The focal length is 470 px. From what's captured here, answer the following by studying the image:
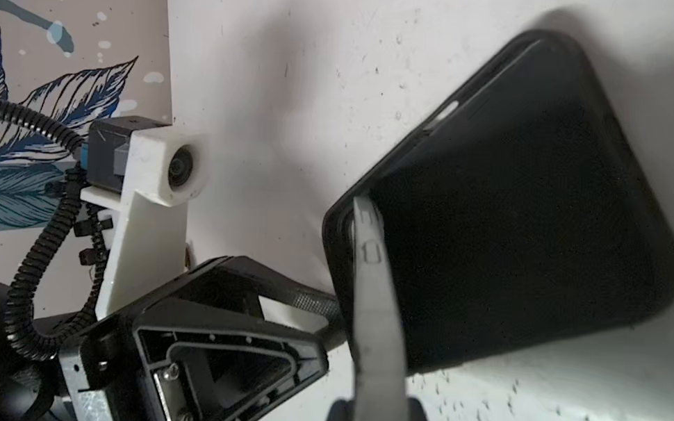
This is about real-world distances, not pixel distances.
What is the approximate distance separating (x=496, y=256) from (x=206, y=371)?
14.2 cm

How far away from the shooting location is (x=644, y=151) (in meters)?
0.101

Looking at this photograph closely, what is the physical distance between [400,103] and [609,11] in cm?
9.0

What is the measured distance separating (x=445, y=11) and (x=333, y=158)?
10.2 centimetres

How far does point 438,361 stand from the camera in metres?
0.170

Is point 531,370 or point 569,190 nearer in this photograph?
point 569,190

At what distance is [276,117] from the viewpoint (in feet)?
1.014

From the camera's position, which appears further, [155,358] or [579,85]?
[155,358]

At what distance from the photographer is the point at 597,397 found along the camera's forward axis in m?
0.122

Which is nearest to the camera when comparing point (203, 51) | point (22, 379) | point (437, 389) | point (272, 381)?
point (437, 389)

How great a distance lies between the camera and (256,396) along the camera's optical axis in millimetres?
208

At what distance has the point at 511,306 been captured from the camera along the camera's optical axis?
0.450 feet

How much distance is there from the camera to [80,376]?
0.680 ft

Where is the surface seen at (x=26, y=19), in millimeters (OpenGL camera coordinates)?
(-416, 245, -648)

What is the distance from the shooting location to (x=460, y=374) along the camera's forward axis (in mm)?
170

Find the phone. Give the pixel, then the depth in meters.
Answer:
(525, 210), 0.128 meters

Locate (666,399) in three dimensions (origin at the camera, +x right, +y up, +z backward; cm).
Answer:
(7.6, -4.0, -10.6)

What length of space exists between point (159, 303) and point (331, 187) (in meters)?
0.093
